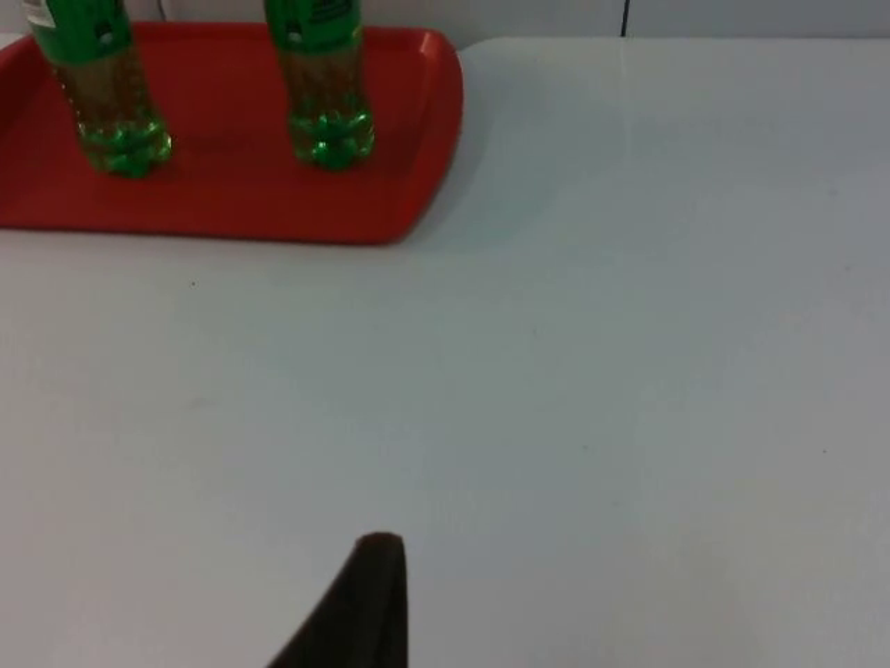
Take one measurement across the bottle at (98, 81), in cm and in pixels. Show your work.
Actual size ≈ 5.3 cm
Endpoints: (65, 94), (141, 66)
Apparent size = √((141 - 65)² + (94 - 66)²) = 81 px
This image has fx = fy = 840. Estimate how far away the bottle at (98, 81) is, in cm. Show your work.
Depth = focal length × actual size / apparent size = 840 × 5.3 / 81 = 55.0 cm
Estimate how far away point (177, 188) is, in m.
0.611
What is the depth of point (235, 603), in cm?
41.6
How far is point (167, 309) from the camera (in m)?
0.543
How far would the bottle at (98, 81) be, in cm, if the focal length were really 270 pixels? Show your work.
Depth = focal length × actual size / apparent size = 270 × 5.3 / 81 = 17.7 cm
